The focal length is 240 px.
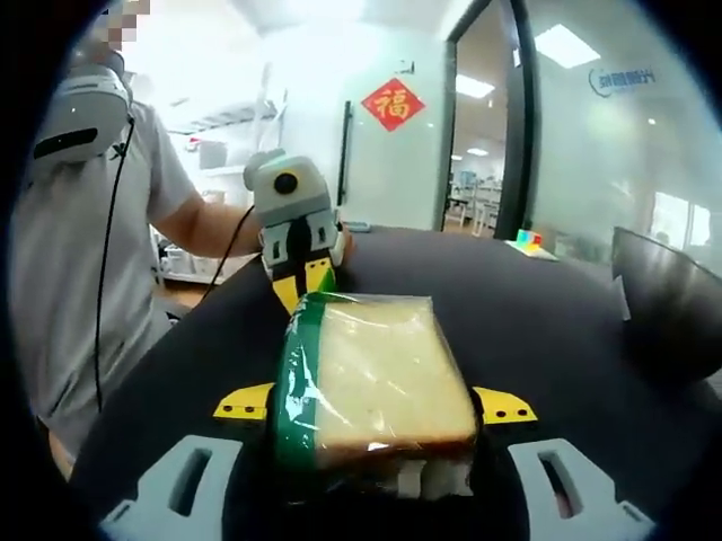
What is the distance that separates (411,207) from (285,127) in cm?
121.4

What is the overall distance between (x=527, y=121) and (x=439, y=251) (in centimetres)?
64.0

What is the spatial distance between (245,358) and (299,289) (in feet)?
0.218

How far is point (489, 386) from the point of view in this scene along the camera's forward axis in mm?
132

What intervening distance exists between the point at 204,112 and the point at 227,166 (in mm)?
589

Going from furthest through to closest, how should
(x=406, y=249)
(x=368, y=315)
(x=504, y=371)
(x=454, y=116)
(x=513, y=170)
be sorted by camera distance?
(x=454, y=116)
(x=513, y=170)
(x=406, y=249)
(x=504, y=371)
(x=368, y=315)

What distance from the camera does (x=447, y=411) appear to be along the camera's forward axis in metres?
0.071

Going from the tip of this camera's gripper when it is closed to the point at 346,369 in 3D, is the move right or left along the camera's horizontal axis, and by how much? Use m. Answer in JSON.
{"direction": "left", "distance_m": 0.021}

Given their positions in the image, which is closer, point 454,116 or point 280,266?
point 280,266

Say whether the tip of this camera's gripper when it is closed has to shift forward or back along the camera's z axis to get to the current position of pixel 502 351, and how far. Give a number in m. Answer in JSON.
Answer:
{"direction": "forward", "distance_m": 0.040}

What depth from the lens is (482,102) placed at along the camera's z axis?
1227 mm

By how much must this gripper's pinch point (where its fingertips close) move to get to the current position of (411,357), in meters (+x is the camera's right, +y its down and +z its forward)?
(0.005, -0.022, -0.034)

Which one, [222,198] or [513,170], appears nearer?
[513,170]

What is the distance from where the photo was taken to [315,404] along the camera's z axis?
0.072 meters

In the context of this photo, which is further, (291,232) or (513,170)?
(513,170)

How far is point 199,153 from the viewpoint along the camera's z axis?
1241mm

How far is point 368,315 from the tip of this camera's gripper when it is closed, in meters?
0.038

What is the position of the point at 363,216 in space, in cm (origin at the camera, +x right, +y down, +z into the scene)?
(-5.7, -44.0, 172.3)

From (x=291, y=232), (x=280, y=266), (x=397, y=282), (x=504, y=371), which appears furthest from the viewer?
(x=397, y=282)

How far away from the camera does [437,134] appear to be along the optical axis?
1.415 m

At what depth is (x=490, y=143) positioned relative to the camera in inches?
53.63

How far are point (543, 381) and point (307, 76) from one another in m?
2.192

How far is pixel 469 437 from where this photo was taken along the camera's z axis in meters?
0.062

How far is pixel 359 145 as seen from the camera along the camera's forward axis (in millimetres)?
1531

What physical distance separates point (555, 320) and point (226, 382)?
0.319m

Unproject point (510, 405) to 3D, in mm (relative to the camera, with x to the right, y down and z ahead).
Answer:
(55, 51, 73)

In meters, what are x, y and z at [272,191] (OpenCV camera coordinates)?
(-0.094, -0.081, 0.202)
